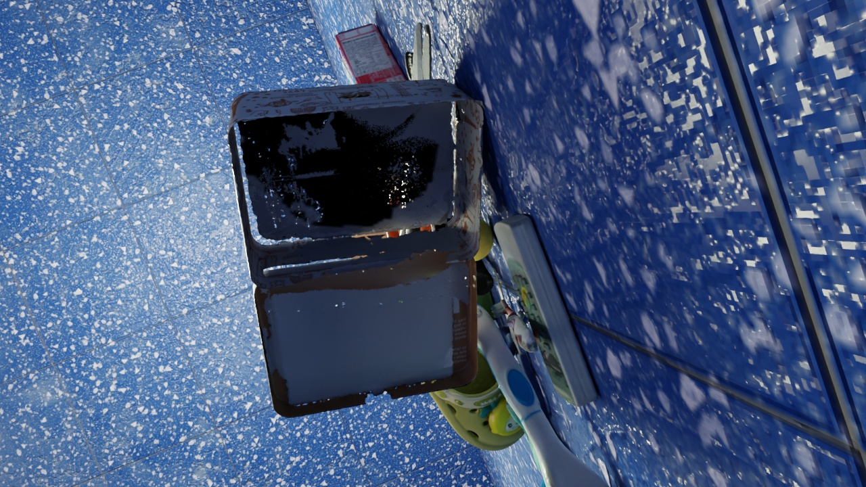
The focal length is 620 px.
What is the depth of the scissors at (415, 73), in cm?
56.0
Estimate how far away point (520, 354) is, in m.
0.63
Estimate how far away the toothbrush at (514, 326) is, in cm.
49.1
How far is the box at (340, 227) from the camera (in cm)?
49.0
